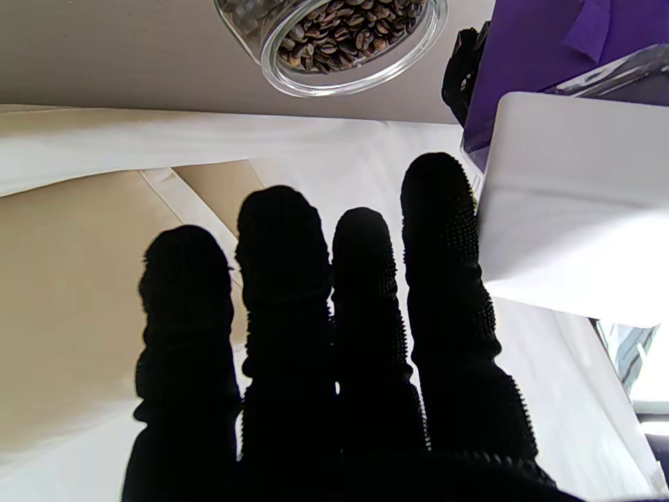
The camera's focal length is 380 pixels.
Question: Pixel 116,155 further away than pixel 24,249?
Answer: yes

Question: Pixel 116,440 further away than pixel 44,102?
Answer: no

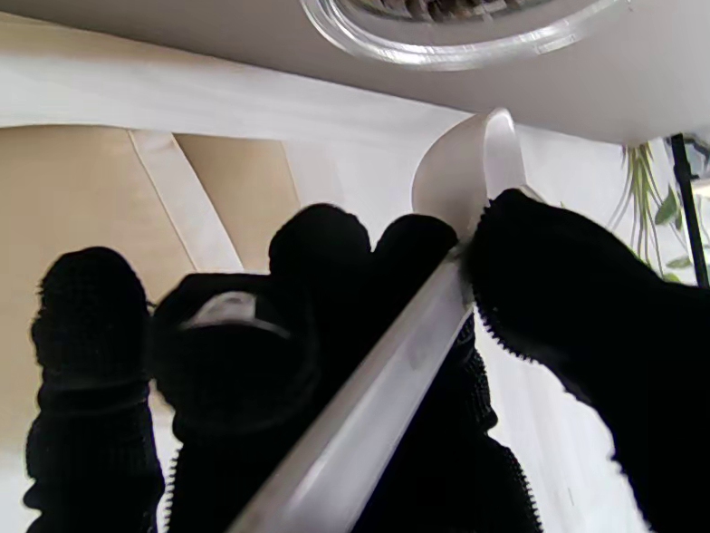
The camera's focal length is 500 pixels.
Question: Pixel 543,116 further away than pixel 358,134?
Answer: yes

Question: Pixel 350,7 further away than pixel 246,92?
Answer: no

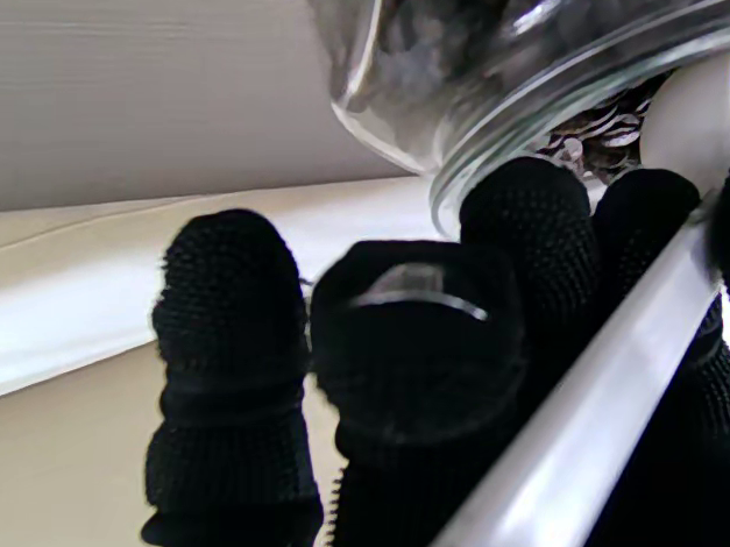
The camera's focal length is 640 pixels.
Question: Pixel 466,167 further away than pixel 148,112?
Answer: no

